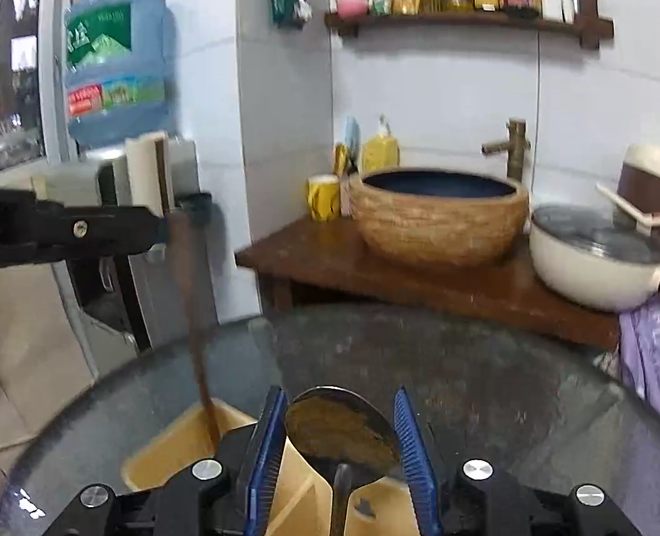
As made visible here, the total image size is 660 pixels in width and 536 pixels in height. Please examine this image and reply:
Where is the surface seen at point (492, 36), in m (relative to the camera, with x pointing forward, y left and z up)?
(0.810, -0.414, 0.614)

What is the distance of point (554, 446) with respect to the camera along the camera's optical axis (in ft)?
1.060

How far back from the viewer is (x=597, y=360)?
0.533 metres

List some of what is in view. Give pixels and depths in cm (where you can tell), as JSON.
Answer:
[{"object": "round dark glass tabletop", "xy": [528, 394]}, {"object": "metal spoon", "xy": [340, 444], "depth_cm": 11.9}]

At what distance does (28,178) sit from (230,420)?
1025mm

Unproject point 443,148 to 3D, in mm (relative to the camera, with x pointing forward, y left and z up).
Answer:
(1000, -310, 334)

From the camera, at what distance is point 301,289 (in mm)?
867

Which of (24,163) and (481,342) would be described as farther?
(24,163)

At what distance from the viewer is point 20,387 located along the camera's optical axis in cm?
80.8

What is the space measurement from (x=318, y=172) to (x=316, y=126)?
0.446ft

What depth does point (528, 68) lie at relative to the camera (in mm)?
798

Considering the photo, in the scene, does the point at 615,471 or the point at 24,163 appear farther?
the point at 24,163

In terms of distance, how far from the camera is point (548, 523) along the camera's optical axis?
0.057m

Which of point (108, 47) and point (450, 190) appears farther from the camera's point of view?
point (450, 190)

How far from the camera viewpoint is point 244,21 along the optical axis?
0.724 meters

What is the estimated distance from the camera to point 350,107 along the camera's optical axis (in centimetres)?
108.5

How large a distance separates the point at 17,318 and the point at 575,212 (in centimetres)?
137.7

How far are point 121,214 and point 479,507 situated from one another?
14.0 cm
